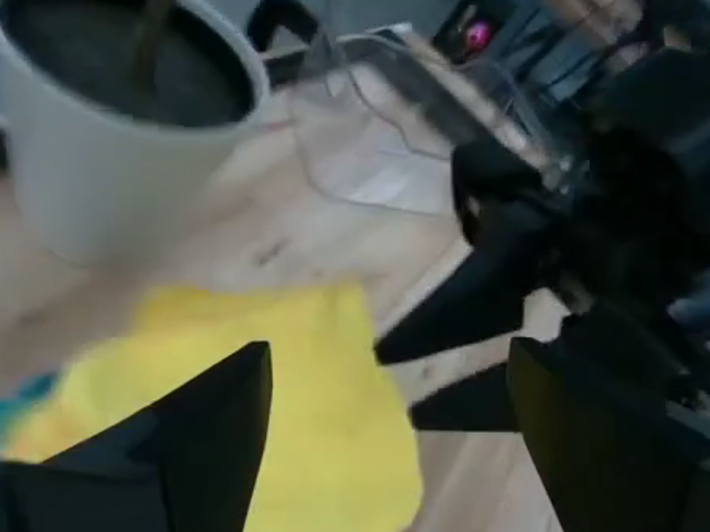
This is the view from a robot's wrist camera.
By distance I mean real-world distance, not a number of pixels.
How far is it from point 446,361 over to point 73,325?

As the crow flies, point 446,361 to point 73,325 is 28.4 cm.

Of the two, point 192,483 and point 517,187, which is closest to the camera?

Of point 192,483 and point 517,187, the lower depth value goes to point 192,483.

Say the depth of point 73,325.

In camera coordinates, point 73,325 has a depth of 29.4 cm.

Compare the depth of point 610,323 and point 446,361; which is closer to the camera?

When point 610,323 and point 446,361 are compared by distance to the camera, the closer is point 610,323.

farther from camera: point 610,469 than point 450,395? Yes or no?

no

